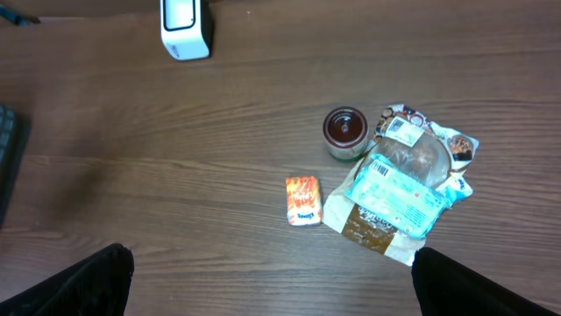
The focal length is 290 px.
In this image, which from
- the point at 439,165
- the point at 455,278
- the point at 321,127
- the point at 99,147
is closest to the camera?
the point at 455,278

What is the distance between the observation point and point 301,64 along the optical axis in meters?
0.54

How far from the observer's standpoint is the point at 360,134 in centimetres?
39.7

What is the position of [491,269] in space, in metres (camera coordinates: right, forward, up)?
(0.293, 0.387, -0.154)

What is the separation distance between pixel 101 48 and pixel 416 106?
0.73 meters

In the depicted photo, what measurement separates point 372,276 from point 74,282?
427mm

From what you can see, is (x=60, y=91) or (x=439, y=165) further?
(x=60, y=91)

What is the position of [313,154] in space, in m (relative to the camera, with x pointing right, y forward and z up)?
(0.061, 0.492, 0.005)

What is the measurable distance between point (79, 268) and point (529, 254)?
508mm

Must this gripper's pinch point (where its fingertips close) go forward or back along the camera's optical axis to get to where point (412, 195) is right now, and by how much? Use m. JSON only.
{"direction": "forward", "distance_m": 0.284}

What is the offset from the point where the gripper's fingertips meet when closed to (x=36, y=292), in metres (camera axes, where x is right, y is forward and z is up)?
(-0.053, -0.033, 0.005)

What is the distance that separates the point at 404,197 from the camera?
1.257 feet

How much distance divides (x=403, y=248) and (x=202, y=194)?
0.35 meters

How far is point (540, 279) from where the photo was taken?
1.218 ft

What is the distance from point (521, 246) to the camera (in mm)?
385

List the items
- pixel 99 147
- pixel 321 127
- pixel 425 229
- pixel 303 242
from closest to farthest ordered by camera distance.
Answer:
pixel 425 229
pixel 303 242
pixel 321 127
pixel 99 147

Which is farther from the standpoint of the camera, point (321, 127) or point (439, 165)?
point (321, 127)

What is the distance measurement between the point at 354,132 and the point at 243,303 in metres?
0.32

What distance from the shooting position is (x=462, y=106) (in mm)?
451

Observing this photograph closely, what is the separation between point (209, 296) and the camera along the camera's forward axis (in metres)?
0.47

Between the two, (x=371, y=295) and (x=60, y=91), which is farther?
(x=60, y=91)

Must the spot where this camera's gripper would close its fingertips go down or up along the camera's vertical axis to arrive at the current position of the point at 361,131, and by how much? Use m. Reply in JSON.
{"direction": "up", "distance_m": 0.071}

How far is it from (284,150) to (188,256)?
0.25 meters

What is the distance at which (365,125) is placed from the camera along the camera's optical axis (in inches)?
15.75

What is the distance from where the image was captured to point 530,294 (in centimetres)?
37.0

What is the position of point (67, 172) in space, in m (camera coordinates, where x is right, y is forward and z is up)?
(-0.463, 0.621, -0.035)

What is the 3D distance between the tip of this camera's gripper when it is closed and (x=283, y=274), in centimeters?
39.0
